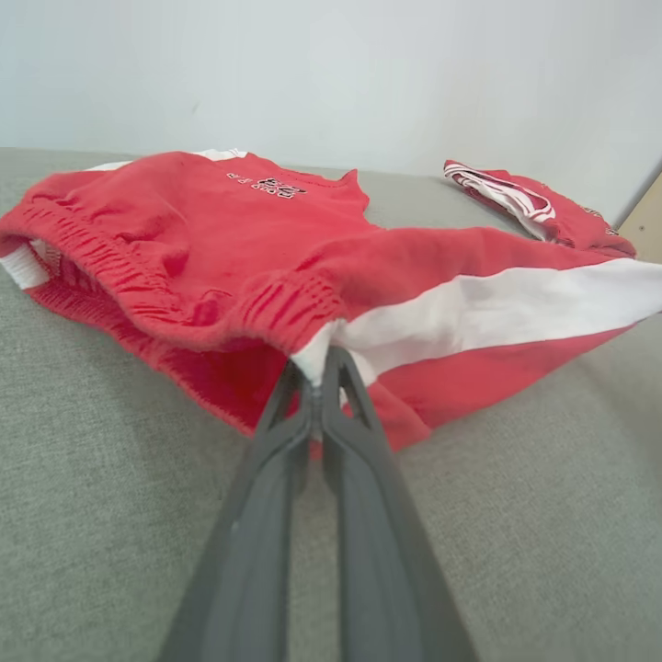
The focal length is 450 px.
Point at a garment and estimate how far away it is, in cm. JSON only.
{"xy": [213, 254], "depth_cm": 22.5}
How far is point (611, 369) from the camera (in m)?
0.33
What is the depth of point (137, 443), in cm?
17.3
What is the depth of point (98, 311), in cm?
20.0
